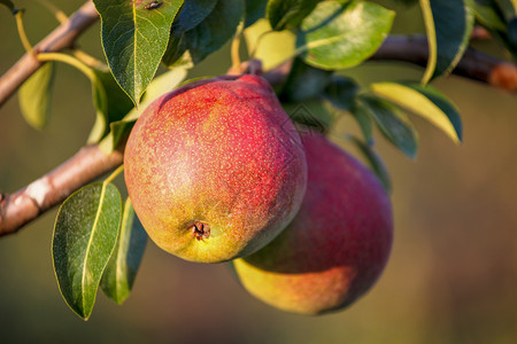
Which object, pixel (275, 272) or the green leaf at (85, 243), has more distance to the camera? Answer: pixel (275, 272)
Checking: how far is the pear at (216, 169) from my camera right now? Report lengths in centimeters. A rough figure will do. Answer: ~31 cm
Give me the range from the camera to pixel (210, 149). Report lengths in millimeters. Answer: ~315 mm
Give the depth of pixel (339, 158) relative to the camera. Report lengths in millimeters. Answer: ~425 mm
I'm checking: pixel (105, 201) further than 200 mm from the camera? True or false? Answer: true
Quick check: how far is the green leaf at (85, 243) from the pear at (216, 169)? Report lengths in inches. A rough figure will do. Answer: ~3 in
